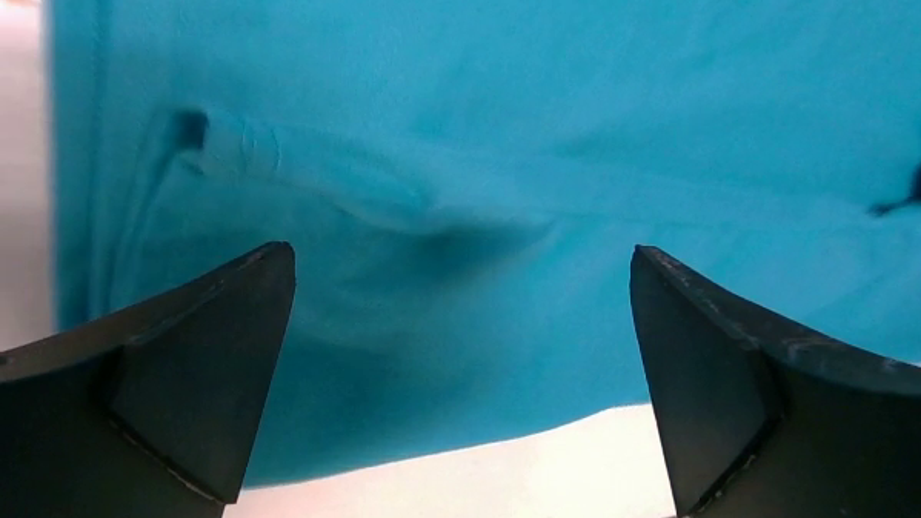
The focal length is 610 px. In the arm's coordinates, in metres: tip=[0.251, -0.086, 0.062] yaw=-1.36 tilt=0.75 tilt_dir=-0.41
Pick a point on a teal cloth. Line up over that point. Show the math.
Teal cloth: at (466, 57)
Going straight down, the gripper lands at: (387, 200)
Offset right in the image ~ 0.028 m
Offset up in the image ~ 0.044 m
Image right, in the arm's axes = (cos(yaw), sin(yaw)) = (cos(-1.36), sin(-1.36)) = (0.209, -0.978)
Image up, in the arm's axes = (-sin(yaw), cos(yaw)) = (0.978, 0.209)
Move = offset right * image right + offset up * image up = 0.028 * (0.209, -0.978) + 0.044 * (0.978, 0.209) = (0.049, -0.018) m
Target = tip + move = (0.251, -0.086) + (0.049, -0.018) = (0.300, -0.104) m
Length of the move = sqrt(0.049**2 + (-0.018)**2) = 0.052 m
Lined up to begin with (within 0.02 m)? 0.052 >= 0.02, so no
